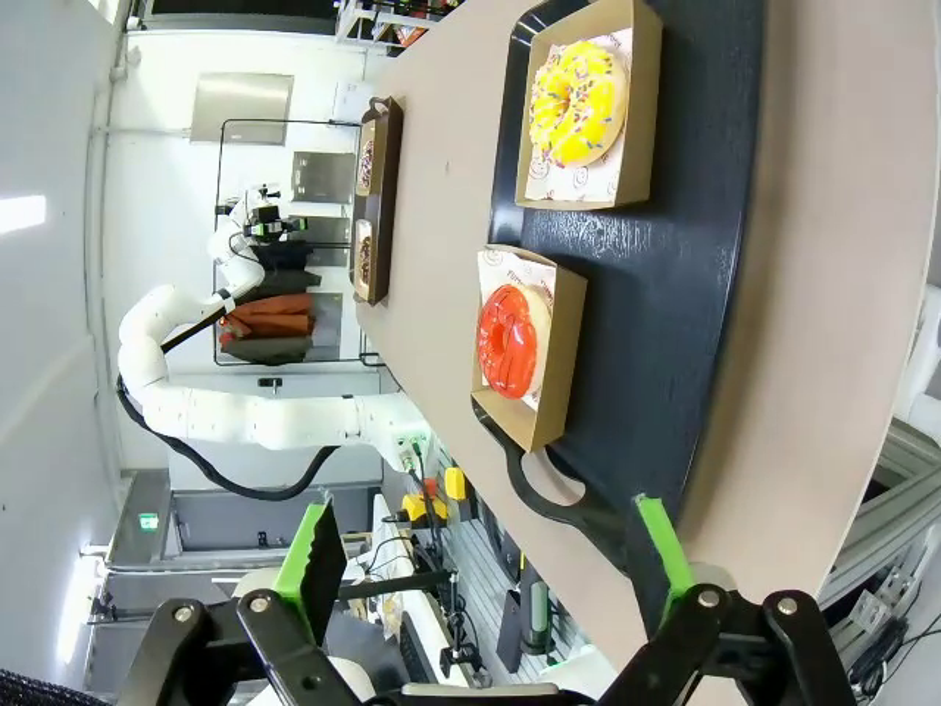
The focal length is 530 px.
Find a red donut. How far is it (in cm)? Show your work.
Pixel: (515, 315)
Opposite edges: (506, 396), (517, 289)
Size in the image = sqrt((517 - 506)^2 + (396 - 289)^2) = 108 px
Physical size ≈ 8.8 cm
Distance = focal length * physical size / size in the image = 530 * 8.8 / 108 = 43.2 cm
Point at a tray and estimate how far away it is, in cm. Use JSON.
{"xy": [657, 261], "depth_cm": 31.2}
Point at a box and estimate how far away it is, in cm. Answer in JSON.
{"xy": [635, 172], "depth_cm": 30.3}
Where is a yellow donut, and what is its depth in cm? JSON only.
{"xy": [580, 87], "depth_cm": 32.5}
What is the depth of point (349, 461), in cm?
501.2
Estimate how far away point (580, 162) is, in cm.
33.9
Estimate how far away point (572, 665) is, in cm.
55.8
